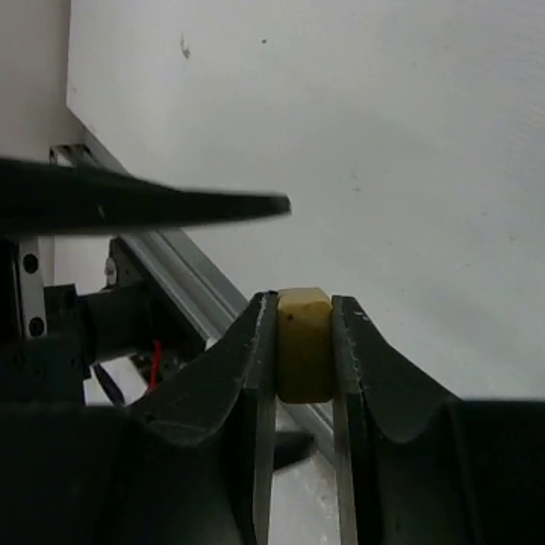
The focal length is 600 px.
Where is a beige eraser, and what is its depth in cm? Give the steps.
Position in the image: (305, 356)
Opposite edges: (300, 288), (307, 401)
Apparent span = sqrt((307 - 300)^2 + (401 - 288)^2) = 113 px
Physical span: about 2.6 cm
Depth = focal length * physical span / apparent span = 600 * 2.6 / 113 = 13.8 cm
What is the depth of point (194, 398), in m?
0.082
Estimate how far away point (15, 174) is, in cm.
13.7
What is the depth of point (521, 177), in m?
0.244
